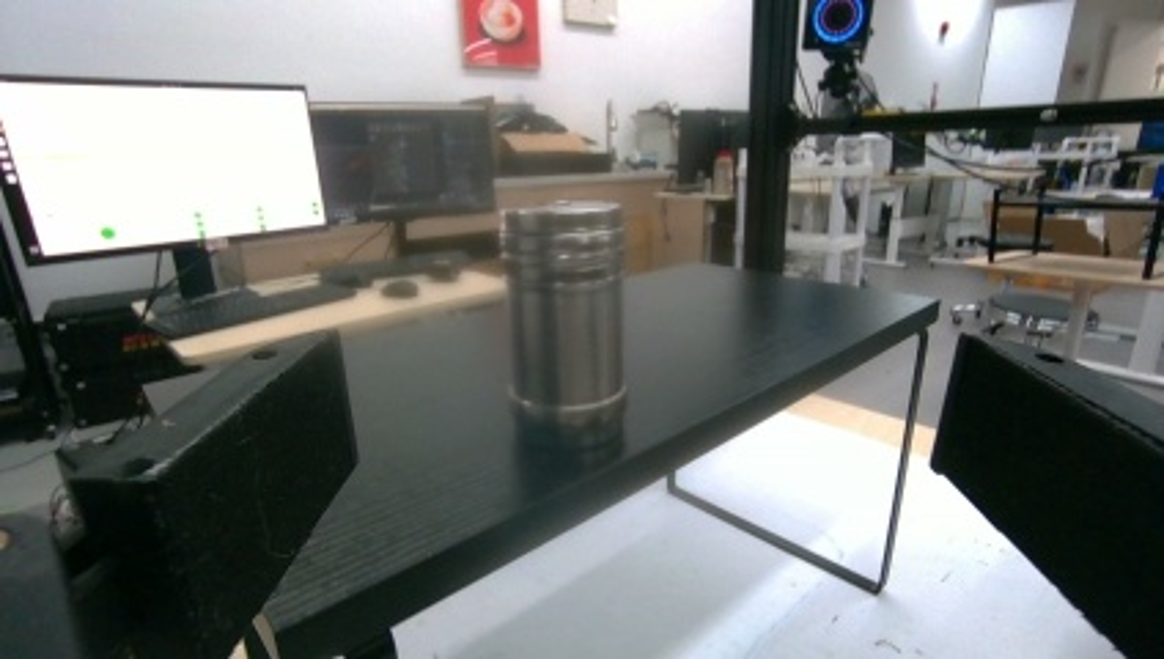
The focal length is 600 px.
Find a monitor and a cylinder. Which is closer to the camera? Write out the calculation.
Monitor: at (152, 166), depth: about 128.3 cm
Cylinder: at (564, 243), depth: about 18.3 cm
Depths: 18.3 < 128.3
Closer to the camera: cylinder
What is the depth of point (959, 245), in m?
5.038
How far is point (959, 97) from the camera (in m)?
5.359
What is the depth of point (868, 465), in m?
0.605
